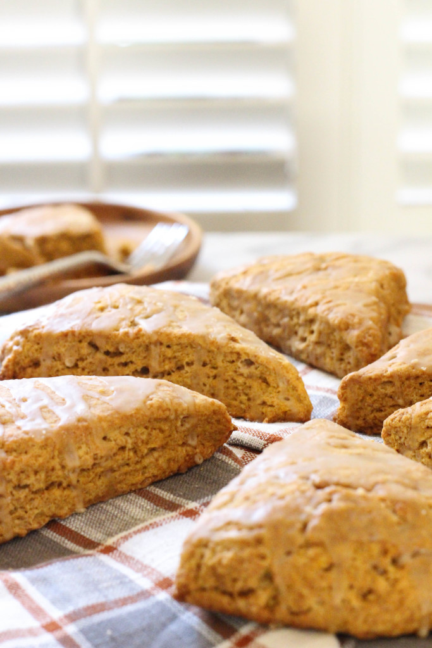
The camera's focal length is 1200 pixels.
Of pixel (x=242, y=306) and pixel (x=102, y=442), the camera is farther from pixel (x=242, y=306).
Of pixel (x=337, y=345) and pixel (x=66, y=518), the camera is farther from pixel (x=337, y=345).
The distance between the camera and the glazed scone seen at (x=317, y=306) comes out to 543 millimeters.
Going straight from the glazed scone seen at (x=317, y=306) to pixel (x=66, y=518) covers 159 millimeters.
